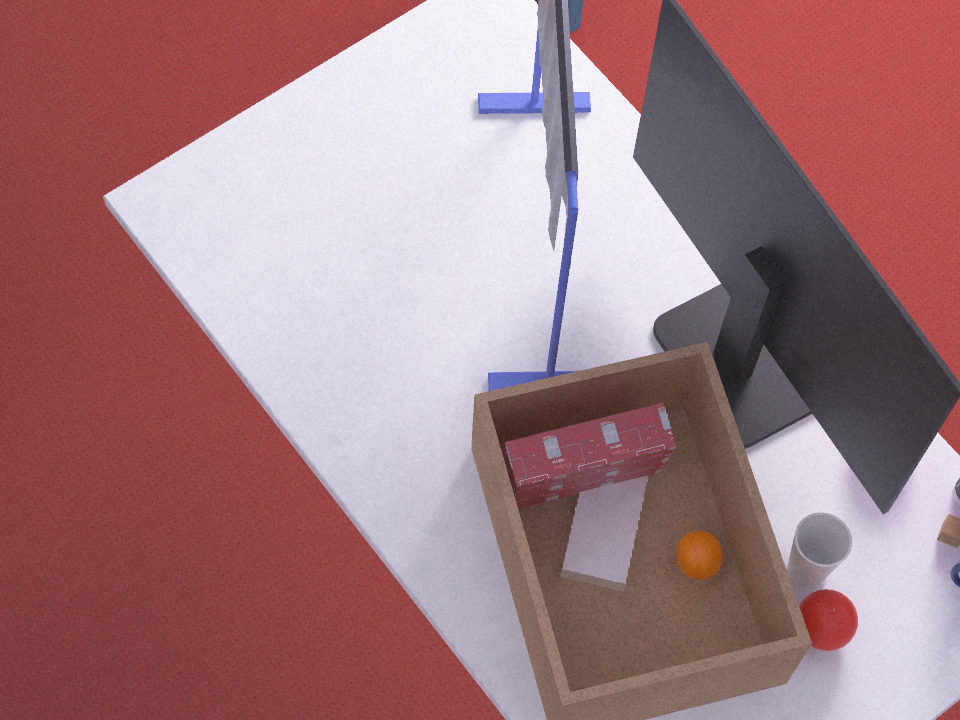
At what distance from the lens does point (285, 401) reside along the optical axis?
8.085ft

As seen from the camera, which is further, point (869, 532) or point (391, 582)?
point (391, 582)

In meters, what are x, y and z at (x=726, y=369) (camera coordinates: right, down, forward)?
(0.328, 0.013, 2.487)

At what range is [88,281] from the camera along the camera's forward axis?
11.121 ft

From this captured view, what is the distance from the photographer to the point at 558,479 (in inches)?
88.81

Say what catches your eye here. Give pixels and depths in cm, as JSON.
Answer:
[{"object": "box", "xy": [589, 455], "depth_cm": 224.1}, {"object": "monitor", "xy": [782, 277], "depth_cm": 224.6}]

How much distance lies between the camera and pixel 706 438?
238.8 cm

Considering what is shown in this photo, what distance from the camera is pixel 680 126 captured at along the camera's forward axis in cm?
232.6

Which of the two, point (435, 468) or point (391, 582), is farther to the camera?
point (391, 582)

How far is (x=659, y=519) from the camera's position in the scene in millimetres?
2404

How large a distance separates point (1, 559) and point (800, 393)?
1477 millimetres

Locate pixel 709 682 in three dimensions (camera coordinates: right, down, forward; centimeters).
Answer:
(27.0, 38.0, 220.6)

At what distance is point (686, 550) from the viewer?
233.0cm

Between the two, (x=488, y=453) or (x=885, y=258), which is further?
(x=885, y=258)

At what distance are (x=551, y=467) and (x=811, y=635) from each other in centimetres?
38.7

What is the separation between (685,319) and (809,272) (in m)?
0.36

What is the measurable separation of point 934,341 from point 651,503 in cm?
116.2

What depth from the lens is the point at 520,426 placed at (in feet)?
7.82
